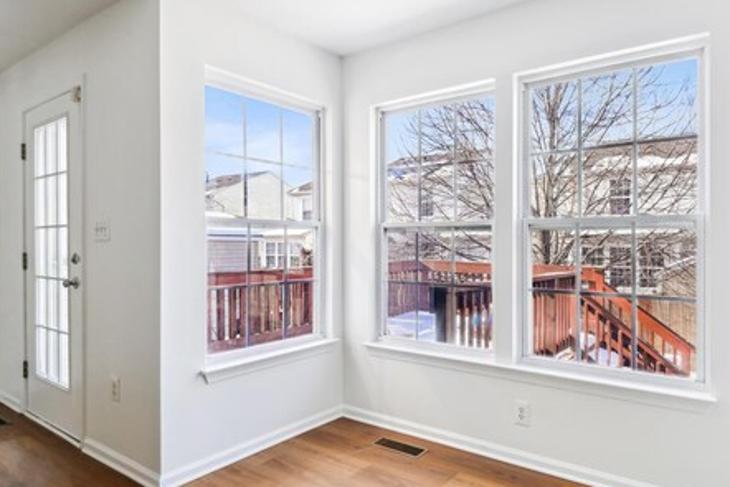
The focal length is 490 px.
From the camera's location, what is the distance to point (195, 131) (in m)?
2.73

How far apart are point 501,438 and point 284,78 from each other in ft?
8.26

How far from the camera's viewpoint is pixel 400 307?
131 inches

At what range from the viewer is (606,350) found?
2.41m

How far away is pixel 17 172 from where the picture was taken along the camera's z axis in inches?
154

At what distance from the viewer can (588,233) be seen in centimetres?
247

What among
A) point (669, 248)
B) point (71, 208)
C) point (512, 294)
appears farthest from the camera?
point (71, 208)

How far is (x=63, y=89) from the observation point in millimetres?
3275

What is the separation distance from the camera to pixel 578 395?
2411 mm

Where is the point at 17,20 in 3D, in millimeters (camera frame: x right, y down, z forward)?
(-2010, -1304, 3126)

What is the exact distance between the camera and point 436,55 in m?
3.02

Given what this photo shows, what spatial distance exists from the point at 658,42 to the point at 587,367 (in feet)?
5.33

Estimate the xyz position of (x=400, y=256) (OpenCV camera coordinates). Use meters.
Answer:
(0.25, 0.09, 3.33)

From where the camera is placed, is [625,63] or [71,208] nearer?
[625,63]

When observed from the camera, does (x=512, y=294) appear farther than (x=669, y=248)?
Yes

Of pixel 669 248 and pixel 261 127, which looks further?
pixel 261 127

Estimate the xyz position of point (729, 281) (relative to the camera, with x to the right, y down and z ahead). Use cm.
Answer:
(159, 17, 200)

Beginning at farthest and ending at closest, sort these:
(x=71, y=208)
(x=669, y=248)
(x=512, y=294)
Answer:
(x=71, y=208), (x=512, y=294), (x=669, y=248)

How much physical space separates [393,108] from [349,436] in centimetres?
215

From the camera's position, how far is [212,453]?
276 cm

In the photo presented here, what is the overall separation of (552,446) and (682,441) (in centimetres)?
63

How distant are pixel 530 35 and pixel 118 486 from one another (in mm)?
3157

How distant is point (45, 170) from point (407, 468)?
120 inches
